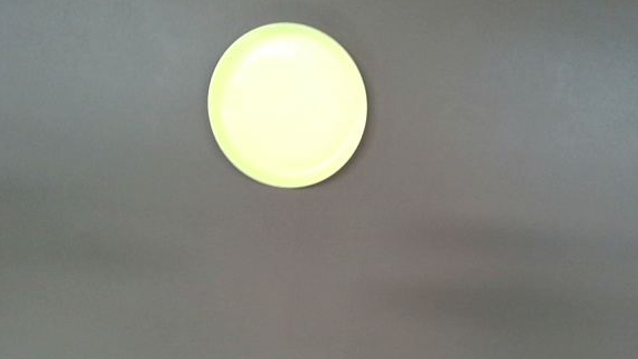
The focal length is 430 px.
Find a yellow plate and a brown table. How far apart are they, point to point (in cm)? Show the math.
Yellow plate: at (287, 106), depth ≈ 51.2 cm
Brown table: at (526, 241), depth ≈ 55.8 cm
Offset across the image ≈ 34.5 cm
Depth offset = 55.8 − 51.2 = 4.6 cm
Total distance = √(offset across the image² + depth offset²) = √(34.5² + 4.6²) = 34.8 cm
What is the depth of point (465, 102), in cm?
51.7
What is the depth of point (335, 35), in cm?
49.8
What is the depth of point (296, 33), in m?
0.488
